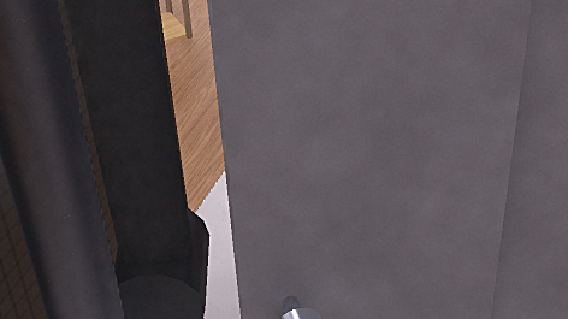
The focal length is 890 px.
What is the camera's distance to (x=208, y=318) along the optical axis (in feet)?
3.143

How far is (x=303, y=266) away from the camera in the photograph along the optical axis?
1.741ft

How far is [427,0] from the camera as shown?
442 millimetres

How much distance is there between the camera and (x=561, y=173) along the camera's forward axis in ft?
1.769

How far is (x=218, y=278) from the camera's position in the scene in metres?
1.003

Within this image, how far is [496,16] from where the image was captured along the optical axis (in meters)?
0.458

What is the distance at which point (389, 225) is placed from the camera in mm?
528

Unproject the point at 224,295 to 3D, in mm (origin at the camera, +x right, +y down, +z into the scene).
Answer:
(-66, 149, 983)

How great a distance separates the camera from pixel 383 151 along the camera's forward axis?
19.40 inches

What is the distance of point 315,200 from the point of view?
50.2 cm
